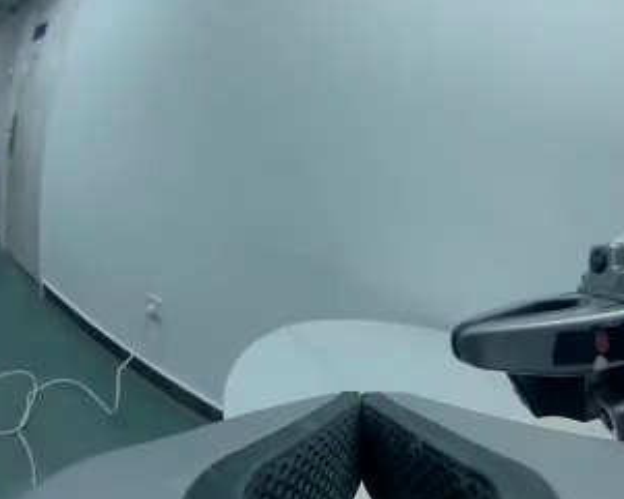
<question>Could you estimate how far the spot at 341,158 is from the camera? Use feet. Don't use digits.</question>
<answer>three feet</answer>
<question>Going by depth from the camera, is the spot at 403,44 the nearer one relative to the spot at 123,210? (yes/no)</question>
<answer>yes</answer>
<question>In terms of depth, which comes first from the camera: the spot at 102,67 or the spot at 535,139?</question>
<answer>the spot at 535,139</answer>
<question>depth of the spot at 112,268
Use feet. Don't use digits.</question>
<answer>five feet</answer>
<question>What's the depth of the spot at 181,377 in this frame? Use feet. Don't use digits.</question>
<answer>four feet</answer>
<question>What is the true 3D distance from the spot at 102,67 to the spot at 112,268? Use feet. Don't use digits.</question>
<answer>three feet</answer>
